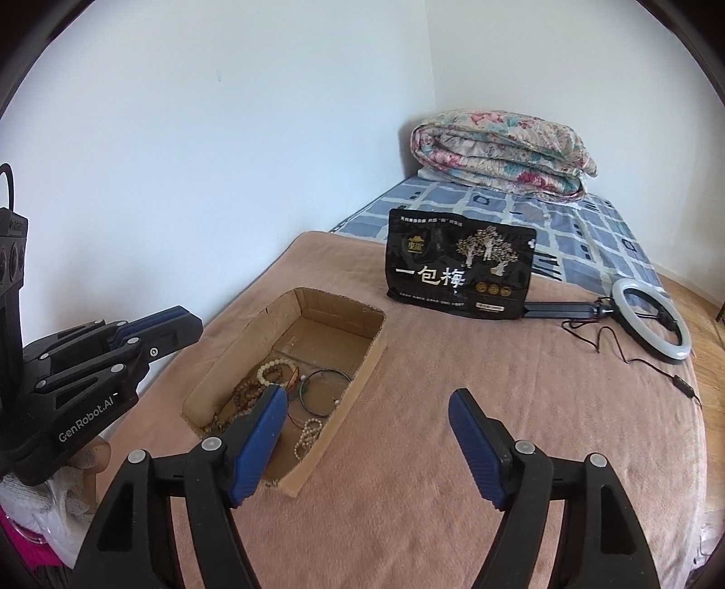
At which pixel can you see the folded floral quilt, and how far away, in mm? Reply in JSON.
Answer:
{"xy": [499, 152], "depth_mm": 827}

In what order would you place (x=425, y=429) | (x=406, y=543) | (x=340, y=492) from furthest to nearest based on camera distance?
(x=425, y=429) > (x=340, y=492) > (x=406, y=543)

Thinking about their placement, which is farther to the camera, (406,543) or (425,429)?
(425,429)

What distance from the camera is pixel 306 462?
0.809 feet

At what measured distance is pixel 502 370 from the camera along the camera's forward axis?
0.348 meters

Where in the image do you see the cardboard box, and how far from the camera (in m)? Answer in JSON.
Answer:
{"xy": [363, 372], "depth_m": 0.323}

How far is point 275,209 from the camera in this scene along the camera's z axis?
0.572 metres

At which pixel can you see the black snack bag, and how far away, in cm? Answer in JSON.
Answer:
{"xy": [460, 272], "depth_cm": 41.7}

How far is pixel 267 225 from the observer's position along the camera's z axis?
0.564 meters

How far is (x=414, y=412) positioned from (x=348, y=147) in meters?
0.733

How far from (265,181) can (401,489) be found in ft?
1.956

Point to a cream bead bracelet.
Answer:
[274,369]

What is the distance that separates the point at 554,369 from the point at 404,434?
0.241 m

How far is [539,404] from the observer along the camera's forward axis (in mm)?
299

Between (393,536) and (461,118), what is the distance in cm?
116.7

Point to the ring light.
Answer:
(653, 320)

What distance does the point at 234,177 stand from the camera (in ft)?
1.479

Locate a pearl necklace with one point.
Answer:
(308,437)

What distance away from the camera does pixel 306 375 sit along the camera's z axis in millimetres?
365

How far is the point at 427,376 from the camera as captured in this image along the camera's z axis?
0.358m

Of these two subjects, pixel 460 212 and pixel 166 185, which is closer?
pixel 166 185

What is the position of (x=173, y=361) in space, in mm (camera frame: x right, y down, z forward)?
(-342, 84, 408)

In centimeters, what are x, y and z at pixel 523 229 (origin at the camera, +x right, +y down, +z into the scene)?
(23.2, -12.4, 34.7)
